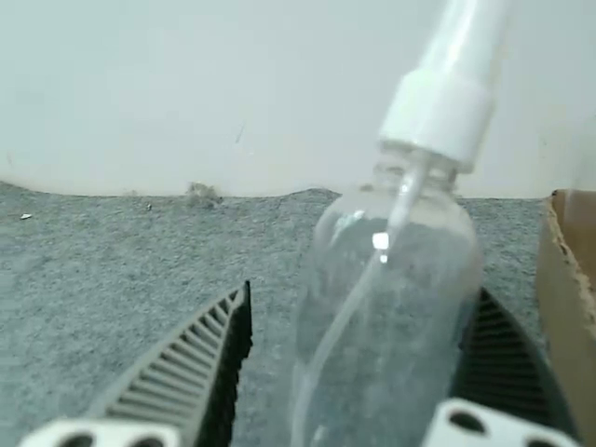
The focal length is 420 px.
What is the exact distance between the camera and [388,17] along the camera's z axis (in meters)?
0.377

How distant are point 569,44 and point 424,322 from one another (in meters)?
0.366

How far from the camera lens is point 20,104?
0.519m

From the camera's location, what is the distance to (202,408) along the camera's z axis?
0.086m

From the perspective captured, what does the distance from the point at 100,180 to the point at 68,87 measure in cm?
11.7

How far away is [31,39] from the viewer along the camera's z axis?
0.457 metres

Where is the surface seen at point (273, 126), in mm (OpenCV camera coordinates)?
(-25, -108, 455)

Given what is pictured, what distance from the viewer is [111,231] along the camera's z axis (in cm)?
45.2

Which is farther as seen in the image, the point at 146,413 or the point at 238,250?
the point at 238,250

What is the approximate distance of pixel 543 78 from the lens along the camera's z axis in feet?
1.216

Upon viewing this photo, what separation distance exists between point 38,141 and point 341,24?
0.410m

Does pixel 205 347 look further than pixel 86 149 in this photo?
No

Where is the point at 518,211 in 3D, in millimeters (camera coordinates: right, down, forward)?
(214, -14, 408)

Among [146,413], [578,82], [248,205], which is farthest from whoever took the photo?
[248,205]

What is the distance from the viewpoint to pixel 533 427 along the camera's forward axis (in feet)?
0.214

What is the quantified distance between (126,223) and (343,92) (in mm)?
273

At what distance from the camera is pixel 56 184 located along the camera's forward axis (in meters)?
0.569

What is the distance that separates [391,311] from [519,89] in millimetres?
359

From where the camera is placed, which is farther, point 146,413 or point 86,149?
point 86,149

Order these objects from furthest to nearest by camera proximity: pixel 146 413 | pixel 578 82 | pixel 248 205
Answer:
pixel 248 205 > pixel 578 82 > pixel 146 413

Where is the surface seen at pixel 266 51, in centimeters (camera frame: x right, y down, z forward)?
(-2.9, -17.3, 41.8)

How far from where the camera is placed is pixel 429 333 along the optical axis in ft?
0.335

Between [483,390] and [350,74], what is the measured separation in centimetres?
37.6
